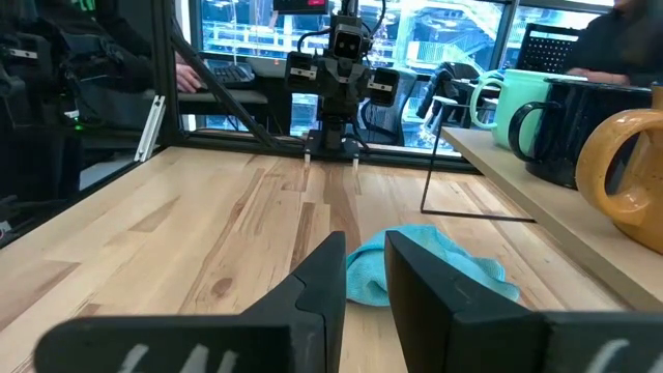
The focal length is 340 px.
[request] I'd like the distance from the camera to point <237, 233>. Reply in plain English.
[reply] Along the camera's viewing axis, point <237, 233> is 449 millimeters out.
[request] Of point <432, 222> and point <647, 193>, which is a longer way from the camera? Reply in plain English.
[reply] Between point <432, 222> and point <647, 193>, the one lying at greater depth is point <432, 222>.
[request] Let me know how far beyond point <189, 273> point <177, 48> sits along the viewing direction. Reply in plain English.
[reply] Seen from the camera, point <177, 48> lies further off than point <189, 273> by about 310 millimeters.
[request] Point <629, 229> is it farther from camera than point <375, 177>?
[reply] nope
